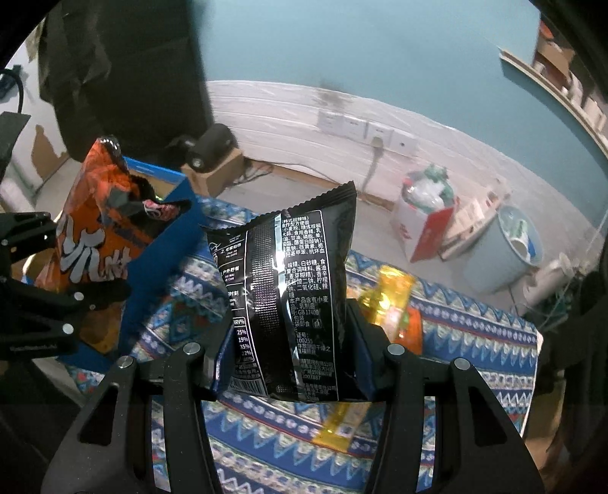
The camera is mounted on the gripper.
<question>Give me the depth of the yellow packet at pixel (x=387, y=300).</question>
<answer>It's about 22.8 centimetres away.</answer>
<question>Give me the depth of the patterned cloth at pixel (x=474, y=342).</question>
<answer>It's about 24.9 centimetres away.</answer>
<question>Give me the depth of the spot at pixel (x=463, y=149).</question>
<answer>It's about 55.3 centimetres away.</answer>
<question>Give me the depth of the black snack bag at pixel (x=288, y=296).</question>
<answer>It's about 9.4 centimetres away.</answer>
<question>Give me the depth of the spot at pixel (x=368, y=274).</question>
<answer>It's about 30.9 centimetres away.</answer>
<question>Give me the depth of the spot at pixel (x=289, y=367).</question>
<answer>It's about 9.0 centimetres away.</answer>
